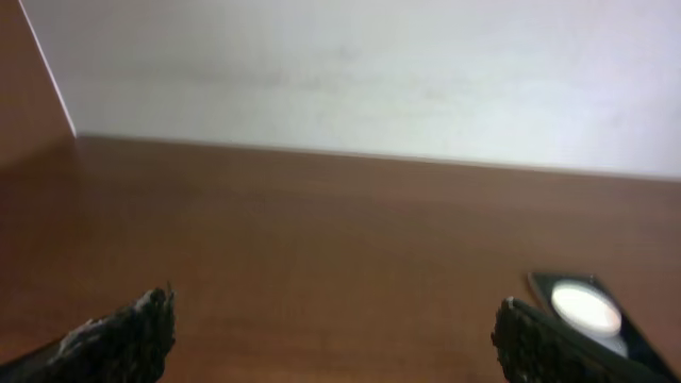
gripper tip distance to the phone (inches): 14.1
